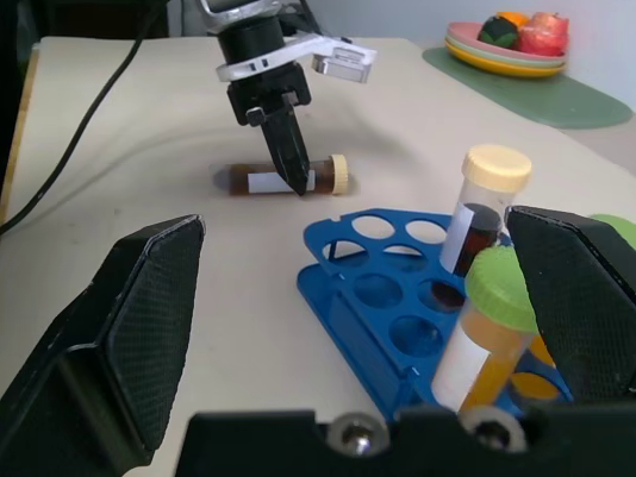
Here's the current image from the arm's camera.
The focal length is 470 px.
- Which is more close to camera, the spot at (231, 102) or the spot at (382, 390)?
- The spot at (382, 390)
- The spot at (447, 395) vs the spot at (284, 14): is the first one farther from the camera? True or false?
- False
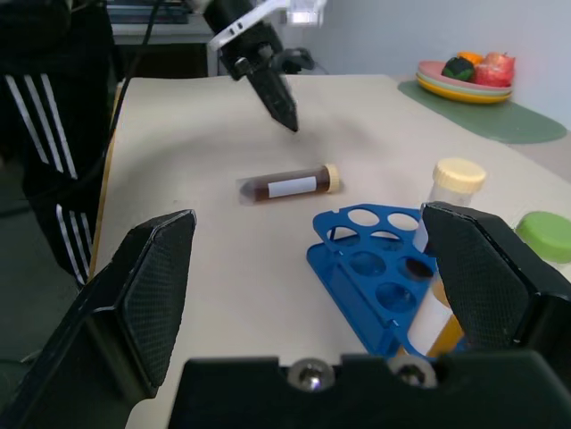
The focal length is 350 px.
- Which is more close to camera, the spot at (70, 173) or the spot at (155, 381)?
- The spot at (155, 381)
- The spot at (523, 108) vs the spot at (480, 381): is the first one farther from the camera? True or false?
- True
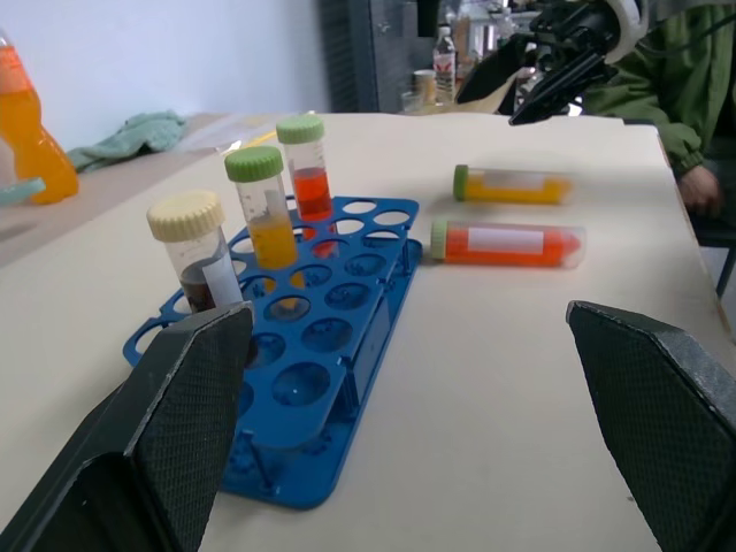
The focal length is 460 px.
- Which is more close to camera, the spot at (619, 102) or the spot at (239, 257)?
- The spot at (239, 257)
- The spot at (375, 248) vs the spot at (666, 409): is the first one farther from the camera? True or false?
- True
